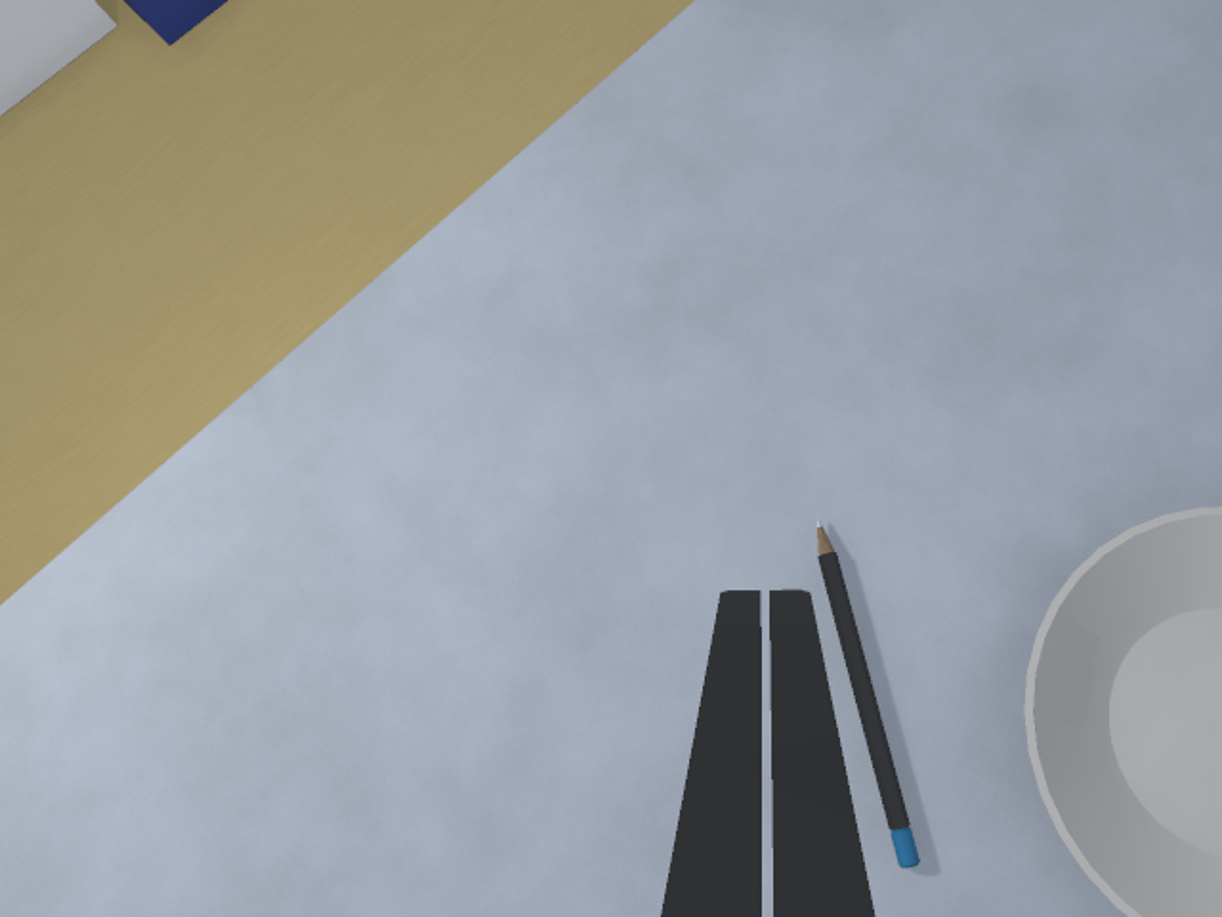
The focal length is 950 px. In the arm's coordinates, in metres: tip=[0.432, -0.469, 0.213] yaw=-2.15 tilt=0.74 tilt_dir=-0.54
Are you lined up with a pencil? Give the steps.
Pencil: at (867, 703)
Spot straight below the gripper: (790, 712)
Error right in the image ≈ 0.029 m
Error up in the image ≈ 0.003 m
Image right, in the arm's axes = (cos(yaw), sin(yaw)) = (cos(-2.15), sin(-2.15)) = (-0.547, -0.837)
Image up, in the arm's axes = (-sin(yaw), cos(yaw)) = (0.837, -0.547)
Move = error right × image right + error up × image up = 0.029 × (-0.547, -0.837) + 0.003 × (0.837, -0.547) = (-0.013, -0.026) m
New position = tip + move = (0.432, -0.469) + (-0.013, -0.026) = (0.419, -0.495) m
Distance to move = √((-0.013)² + (-0.026)²) = 0.029 m
Lined up (within 0.02 m)? 0.029 ≥ 0.02, so no
